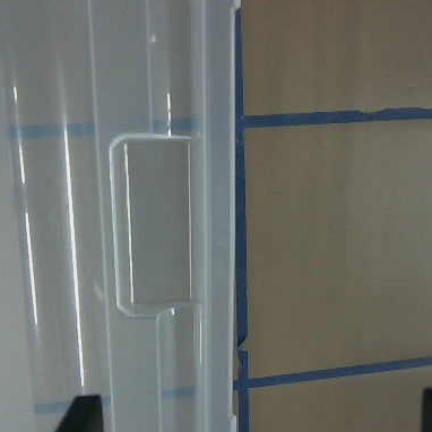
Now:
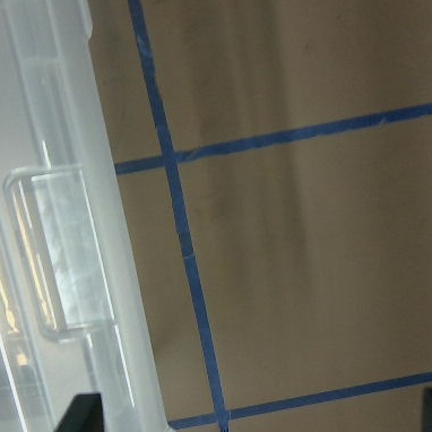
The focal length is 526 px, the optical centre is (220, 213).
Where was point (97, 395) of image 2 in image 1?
on the gripper
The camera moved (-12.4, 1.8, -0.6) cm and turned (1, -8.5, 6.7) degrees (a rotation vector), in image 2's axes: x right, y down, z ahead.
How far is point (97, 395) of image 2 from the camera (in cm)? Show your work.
In image 1: it moves with the camera, so can't triangulate
Depth by eye ≈ 14.5 cm
